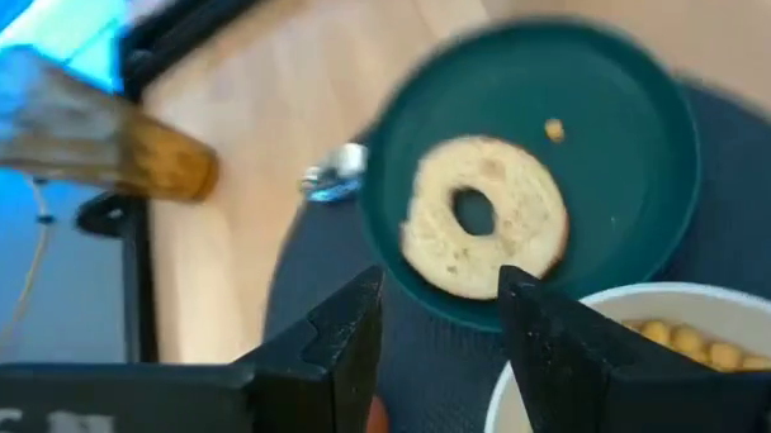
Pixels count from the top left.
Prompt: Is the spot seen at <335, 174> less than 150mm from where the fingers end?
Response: no

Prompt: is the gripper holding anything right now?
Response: no, its jaws are open and there's nothing between them that it's clearly gripping.

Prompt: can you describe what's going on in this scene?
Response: a black gripper is reaching over a table with a dark round mat on it. there's some food on dishware in front of it, including small round yellowish pieces in a white bowl. off to the left are a shiny metal object, a blurry brownish container and a bright blue area.

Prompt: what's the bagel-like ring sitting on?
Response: it's sitting on a dark green plate.

